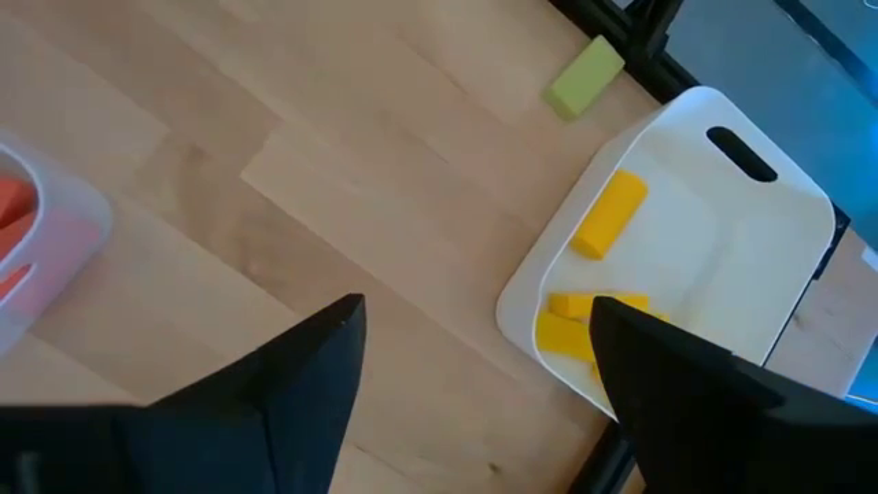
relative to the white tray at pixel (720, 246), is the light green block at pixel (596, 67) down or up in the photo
up
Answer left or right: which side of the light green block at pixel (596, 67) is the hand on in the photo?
left
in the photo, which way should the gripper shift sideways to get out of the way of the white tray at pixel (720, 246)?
left
